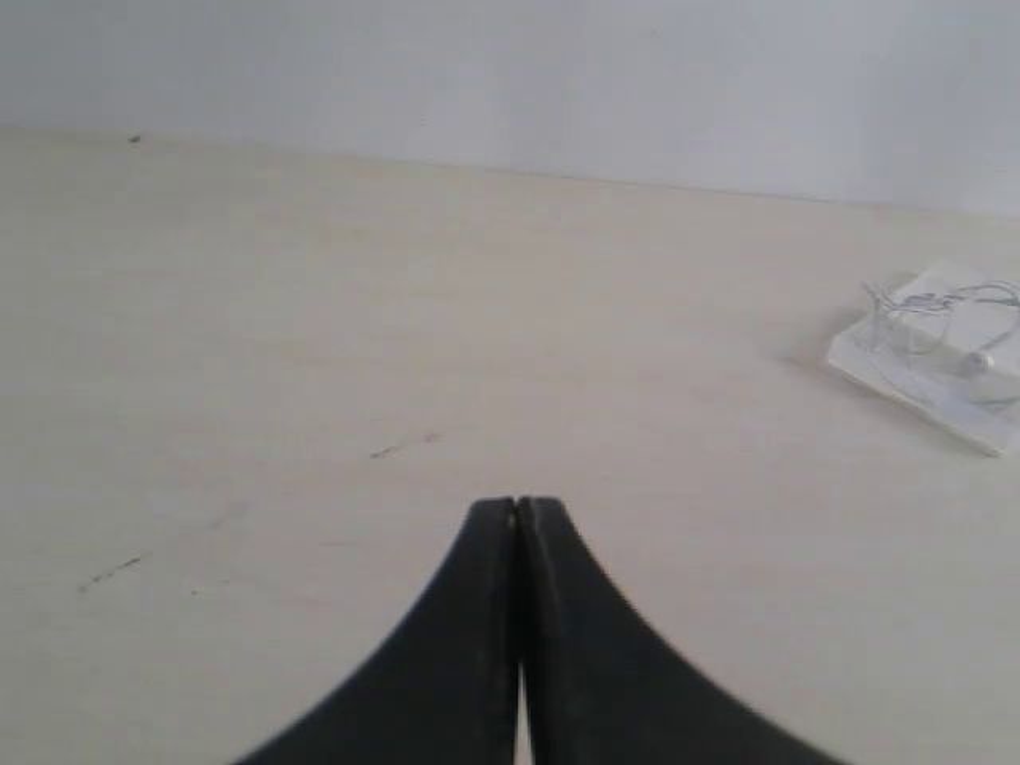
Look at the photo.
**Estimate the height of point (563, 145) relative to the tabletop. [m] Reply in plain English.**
Point (563, 145) is 0.029 meters above the tabletop.

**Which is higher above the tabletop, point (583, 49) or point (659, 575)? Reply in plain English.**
Of point (583, 49) and point (659, 575), point (583, 49) is higher.

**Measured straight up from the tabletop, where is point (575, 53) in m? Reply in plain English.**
Point (575, 53) is 0.104 meters above the tabletop.

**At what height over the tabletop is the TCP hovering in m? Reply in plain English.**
The tool tip's height over the tabletop is 0.169 meters.

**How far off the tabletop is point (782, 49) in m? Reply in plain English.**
Measured up from the tabletop, point (782, 49) is at 0.122 meters.

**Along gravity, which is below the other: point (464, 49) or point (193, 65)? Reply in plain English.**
Of point (464, 49) and point (193, 65), point (193, 65) is lower.

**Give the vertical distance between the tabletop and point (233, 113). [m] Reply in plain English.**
Measured up from the tabletop, point (233, 113) is at 0.029 meters.

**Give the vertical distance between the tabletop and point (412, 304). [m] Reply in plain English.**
Relative to the tabletop, the height of point (412, 304) is 0.000 meters.

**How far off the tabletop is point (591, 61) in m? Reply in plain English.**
Point (591, 61) is 0.099 meters above the tabletop.

